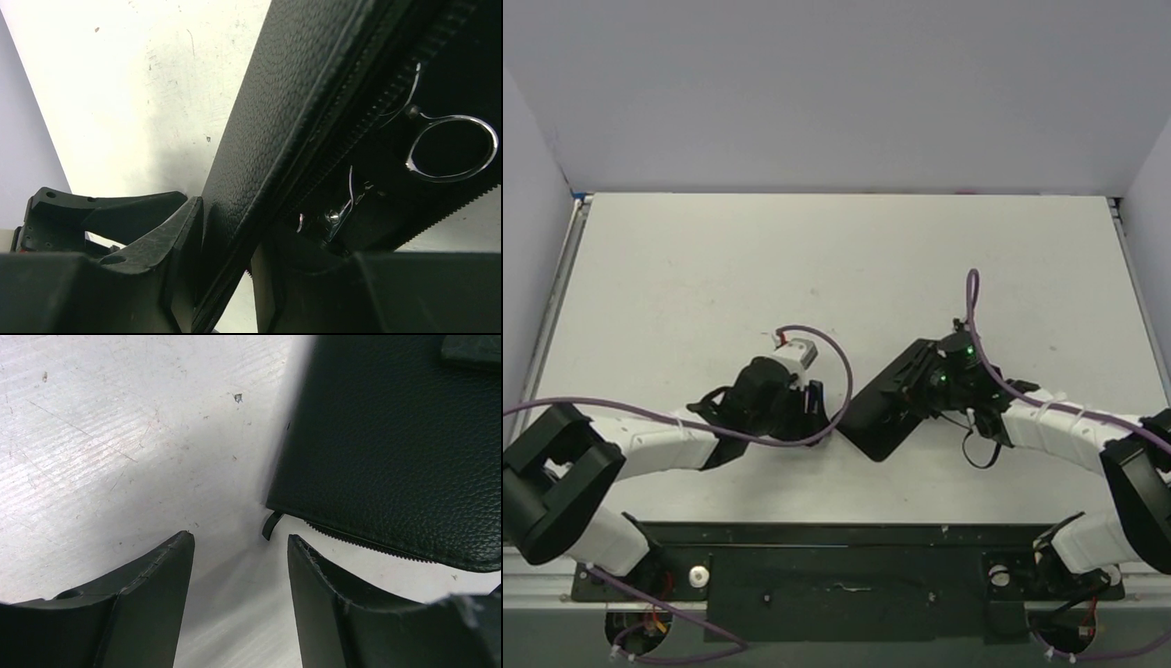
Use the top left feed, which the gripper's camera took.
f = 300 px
<question>Which way is the scissors located at (452, 147), left or right of the gripper jaws?</question>
<answer>right</answer>
